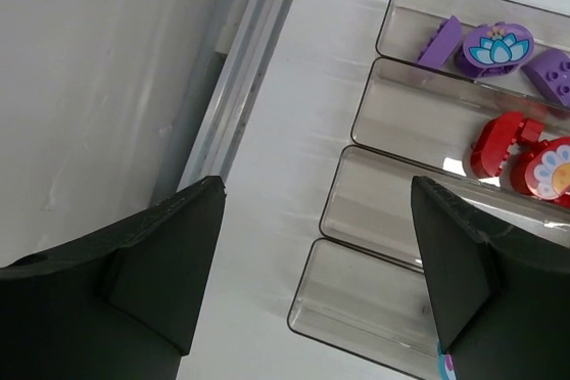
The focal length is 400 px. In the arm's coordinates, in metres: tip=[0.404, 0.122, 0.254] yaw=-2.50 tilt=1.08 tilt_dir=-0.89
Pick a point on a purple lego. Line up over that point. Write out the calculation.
Purple lego: at (553, 73)
Where the gripper would land: (341, 204)
Offset right in the image ~ 0.196 m
Offset up in the image ~ 0.117 m
Image right, in the arm's axes = (cos(yaw), sin(yaw)) = (cos(-2.50), sin(-2.50)) = (-0.801, -0.598)
Image up, in the arm's axes = (-sin(yaw), cos(yaw)) = (0.598, -0.801)
Move = offset right * image right + offset up * image up = 0.196 * (-0.801, -0.598) + 0.117 * (0.598, -0.801) = (-0.087, -0.211) m
Goal = tip + move = (0.404, 0.122) + (-0.087, -0.211) = (0.317, -0.089) m
Length of the move = sqrt((-0.087)**2 + (-0.211)**2) = 0.228 m
Lined up to begin with (within 0.02 m)? 0.228 >= 0.02, so no
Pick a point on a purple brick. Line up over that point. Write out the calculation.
Purple brick: at (445, 40)
Where the gripper would land: (341, 204)
Offset right in the image ~ 0.098 m
Offset up in the image ~ 0.146 m
Image right, in the arm's axes = (cos(yaw), sin(yaw)) = (cos(-2.50), sin(-2.50)) = (-0.801, -0.598)
Image up, in the arm's axes = (-sin(yaw), cos(yaw)) = (0.598, -0.801)
Move = offset right * image right + offset up * image up = 0.098 * (-0.801, -0.598) + 0.146 * (0.598, -0.801) = (0.009, -0.176) m
Goal = tip + move = (0.404, 0.122) + (0.009, -0.176) = (0.413, -0.054) m
Length of the move = sqrt(0.009**2 + (-0.176)**2) = 0.176 m
Lined up to begin with (within 0.02 m)? 0.176 >= 0.02, so no
